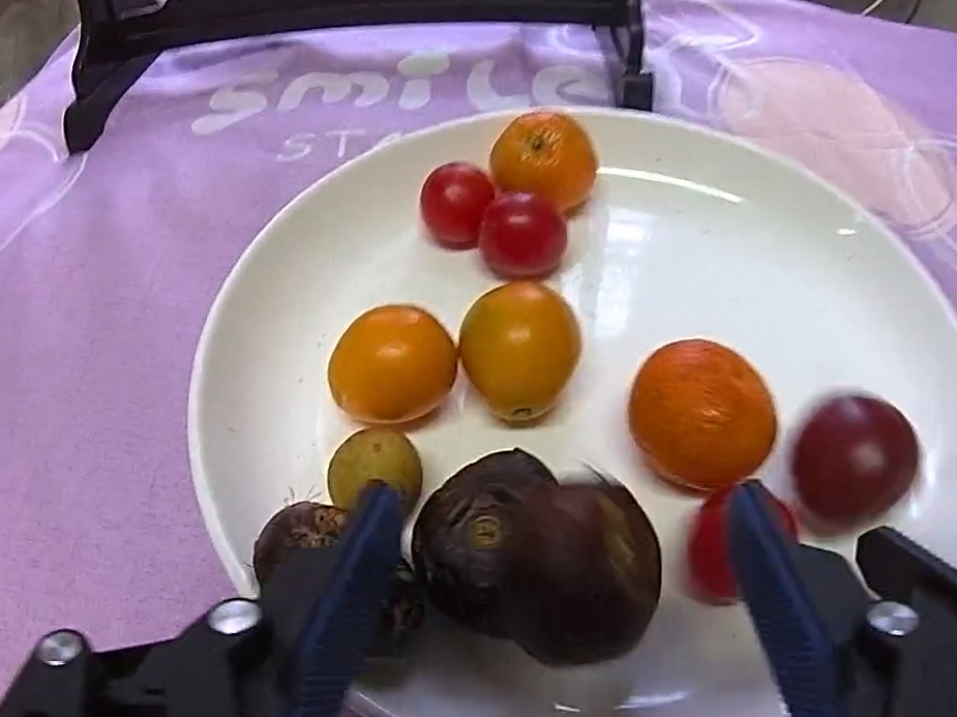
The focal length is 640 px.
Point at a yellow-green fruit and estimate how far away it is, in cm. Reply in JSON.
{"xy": [378, 454], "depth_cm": 15.7}
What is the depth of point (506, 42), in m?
0.369
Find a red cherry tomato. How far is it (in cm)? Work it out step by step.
Location: (521, 230)
Endpoints: (478, 235), (566, 235)
Size in the image = 566 − 478 = 88 px
Real size ≈ 3.2 cm
Depth = focal length × real size ÷ size in the image = 640 × 3.2 ÷ 88 = 23.3 cm
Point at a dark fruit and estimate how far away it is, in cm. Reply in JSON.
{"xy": [856, 454], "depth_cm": 16.0}
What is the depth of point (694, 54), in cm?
38.2
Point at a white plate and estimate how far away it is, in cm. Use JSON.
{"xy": [700, 234], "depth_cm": 26.0}
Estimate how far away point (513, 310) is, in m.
0.182
